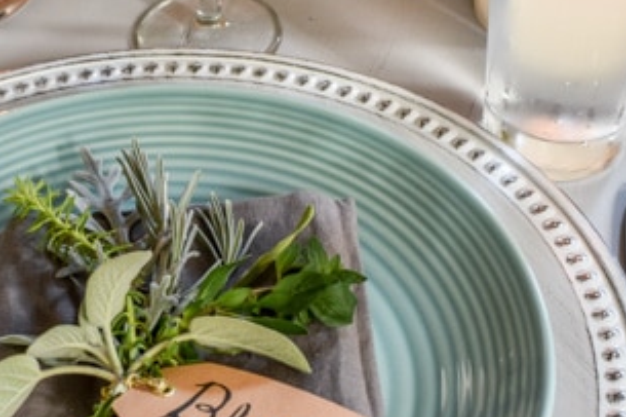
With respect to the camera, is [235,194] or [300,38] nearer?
[235,194]

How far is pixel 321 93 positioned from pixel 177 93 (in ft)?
0.28

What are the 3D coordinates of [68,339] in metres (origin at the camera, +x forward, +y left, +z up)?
(0.53, 0.10, -0.06)

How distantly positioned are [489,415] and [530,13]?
0.23m

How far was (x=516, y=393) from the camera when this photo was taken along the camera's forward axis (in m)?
0.57

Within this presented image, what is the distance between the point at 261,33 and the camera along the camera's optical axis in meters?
0.83

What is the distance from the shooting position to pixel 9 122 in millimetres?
687

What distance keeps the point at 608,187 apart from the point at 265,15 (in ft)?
0.84

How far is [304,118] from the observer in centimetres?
69

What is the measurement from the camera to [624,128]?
0.73m

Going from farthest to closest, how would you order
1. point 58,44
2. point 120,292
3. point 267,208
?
1. point 58,44
2. point 267,208
3. point 120,292

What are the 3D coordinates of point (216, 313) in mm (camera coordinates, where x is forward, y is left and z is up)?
(568, 43, -47)

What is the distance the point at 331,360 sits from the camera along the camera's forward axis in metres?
0.56

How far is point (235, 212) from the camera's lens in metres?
0.64

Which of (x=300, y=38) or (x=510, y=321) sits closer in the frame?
(x=510, y=321)

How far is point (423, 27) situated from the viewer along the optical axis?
83cm

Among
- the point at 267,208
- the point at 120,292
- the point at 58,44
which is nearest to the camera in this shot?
the point at 120,292

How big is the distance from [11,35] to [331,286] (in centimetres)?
37

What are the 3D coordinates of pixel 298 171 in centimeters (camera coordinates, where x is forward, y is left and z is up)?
(68, 1, 2)

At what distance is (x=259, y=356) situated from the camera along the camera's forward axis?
1.88ft

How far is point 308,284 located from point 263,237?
0.22 feet

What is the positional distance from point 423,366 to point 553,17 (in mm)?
204
